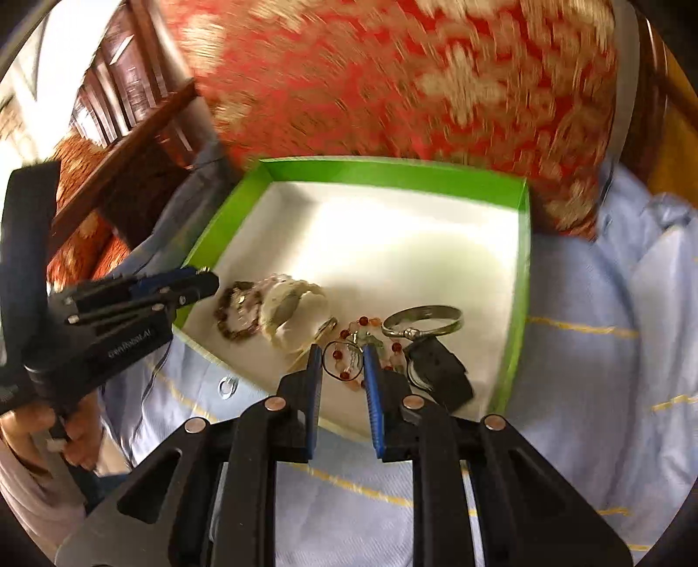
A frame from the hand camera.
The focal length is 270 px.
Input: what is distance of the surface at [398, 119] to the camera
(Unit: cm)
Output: roughly 16.9 cm
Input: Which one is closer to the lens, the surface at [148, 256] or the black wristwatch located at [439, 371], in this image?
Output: the black wristwatch located at [439, 371]
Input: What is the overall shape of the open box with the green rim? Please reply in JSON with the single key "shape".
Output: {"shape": "rectangular"}
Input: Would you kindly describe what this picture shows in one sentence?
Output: Black gripper fingers hold a small ring over an open box with a white interior that contains bracelets and a black watch-like item, resting on blue-grey fabric in front of a patterned cushion, while a hand holding another black gripper is visible on the left.
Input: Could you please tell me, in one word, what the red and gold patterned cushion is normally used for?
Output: Comfort
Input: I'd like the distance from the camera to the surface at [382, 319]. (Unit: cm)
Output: roughly 21.6 cm
